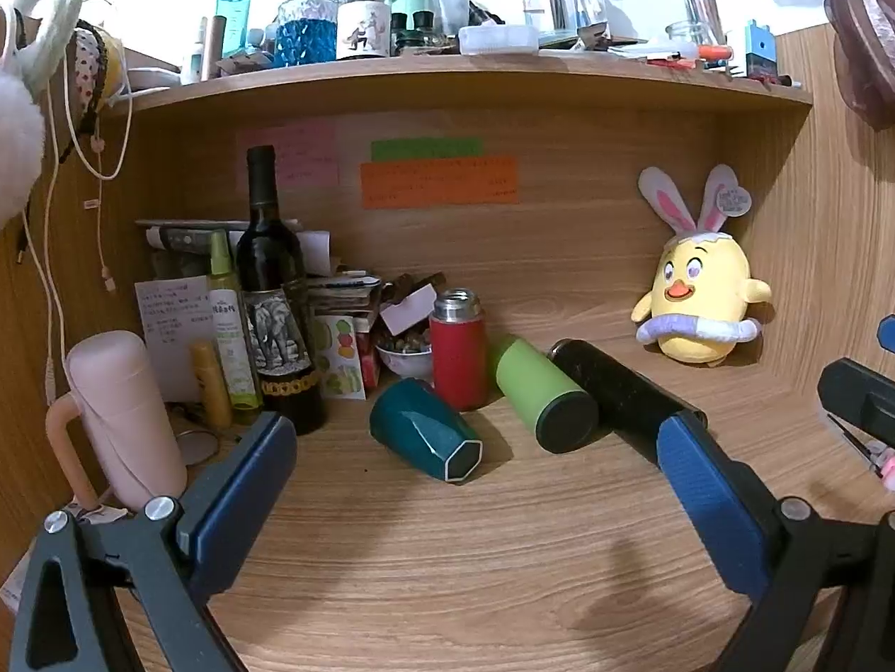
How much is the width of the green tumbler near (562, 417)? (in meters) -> Approximately 0.059 meters.
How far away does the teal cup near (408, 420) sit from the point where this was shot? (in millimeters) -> Approximately 357 millimeters.
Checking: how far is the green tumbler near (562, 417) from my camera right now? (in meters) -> Approximately 0.378 meters.
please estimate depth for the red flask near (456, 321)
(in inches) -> Approximately 17.5 inches.
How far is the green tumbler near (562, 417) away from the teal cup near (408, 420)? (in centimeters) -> Approximately 13.7 centimeters.
